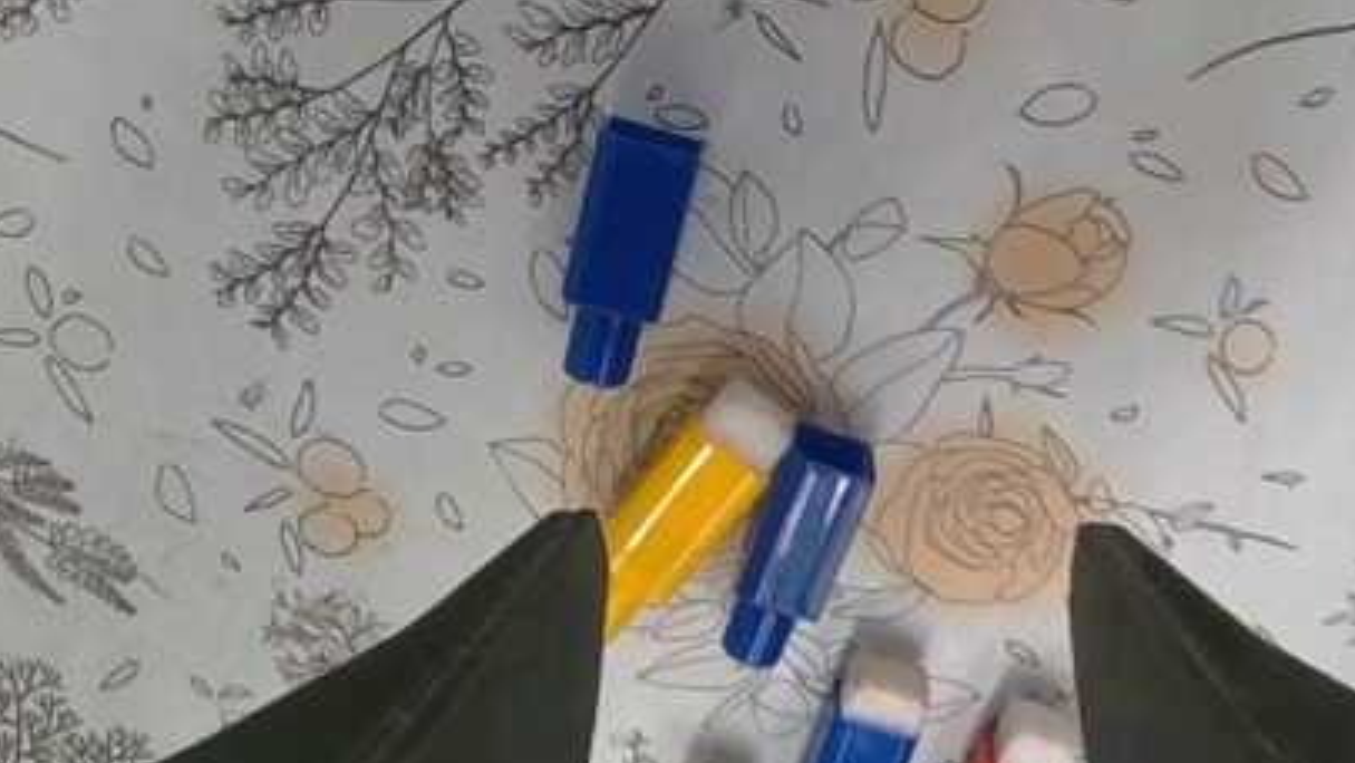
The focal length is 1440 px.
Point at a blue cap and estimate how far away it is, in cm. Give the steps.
Location: (647, 158)
Opposite edges: (591, 381), (655, 128)
Size in pixels = √((655 − 591)² + (381 − 128)²) = 261 px
Actual size ≈ 3.4 cm
Distance = focal length × actual size ÷ size in pixels = 1440 × 3.4 ÷ 261 = 18.8 cm
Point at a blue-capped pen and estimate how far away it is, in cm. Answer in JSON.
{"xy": [864, 744], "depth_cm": 20.2}
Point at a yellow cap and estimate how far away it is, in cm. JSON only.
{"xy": [707, 476], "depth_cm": 18.9}
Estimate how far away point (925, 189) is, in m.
0.189
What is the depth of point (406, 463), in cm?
20.0
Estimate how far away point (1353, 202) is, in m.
0.190
